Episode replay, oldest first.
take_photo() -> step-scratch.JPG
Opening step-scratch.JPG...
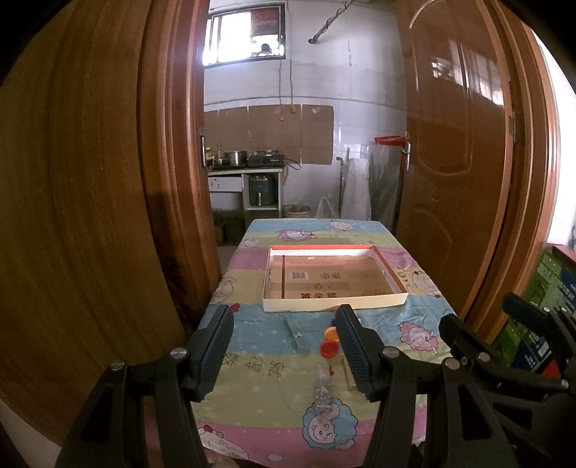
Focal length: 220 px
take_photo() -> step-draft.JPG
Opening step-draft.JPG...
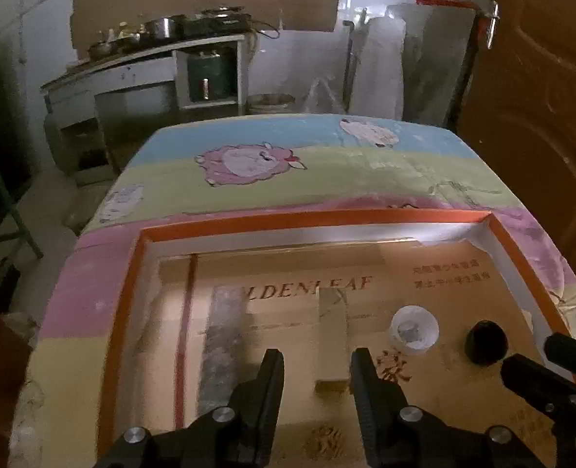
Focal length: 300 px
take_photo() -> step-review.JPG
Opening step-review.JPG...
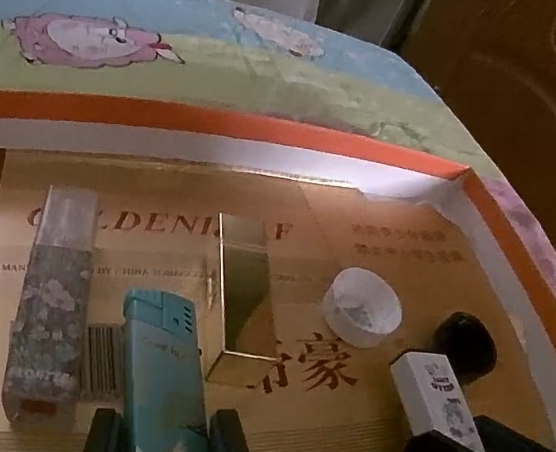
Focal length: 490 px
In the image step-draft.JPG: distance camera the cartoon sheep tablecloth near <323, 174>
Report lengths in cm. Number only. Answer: 32.6
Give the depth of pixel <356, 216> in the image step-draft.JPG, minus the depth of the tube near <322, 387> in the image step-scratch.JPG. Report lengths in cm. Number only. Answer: -3.3
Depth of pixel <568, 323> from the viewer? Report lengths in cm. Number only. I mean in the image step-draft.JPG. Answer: 17.2
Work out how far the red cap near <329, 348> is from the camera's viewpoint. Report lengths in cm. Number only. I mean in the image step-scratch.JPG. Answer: 32.7
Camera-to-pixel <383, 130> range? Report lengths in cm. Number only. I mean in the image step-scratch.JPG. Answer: 200.4
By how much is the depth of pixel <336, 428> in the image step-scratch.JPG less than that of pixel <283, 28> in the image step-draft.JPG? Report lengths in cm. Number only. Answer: 133.8
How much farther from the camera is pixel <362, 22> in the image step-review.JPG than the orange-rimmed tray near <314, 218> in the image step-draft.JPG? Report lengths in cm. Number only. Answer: 117.0
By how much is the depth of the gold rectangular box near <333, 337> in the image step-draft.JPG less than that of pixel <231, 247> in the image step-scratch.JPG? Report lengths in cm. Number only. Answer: 198.6
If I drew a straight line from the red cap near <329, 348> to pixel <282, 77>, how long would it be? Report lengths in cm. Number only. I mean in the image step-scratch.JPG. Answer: 250.1
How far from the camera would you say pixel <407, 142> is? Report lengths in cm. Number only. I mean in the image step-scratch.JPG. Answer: 107.3
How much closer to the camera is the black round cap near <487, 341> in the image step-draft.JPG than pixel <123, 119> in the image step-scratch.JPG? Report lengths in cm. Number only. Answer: 2.4
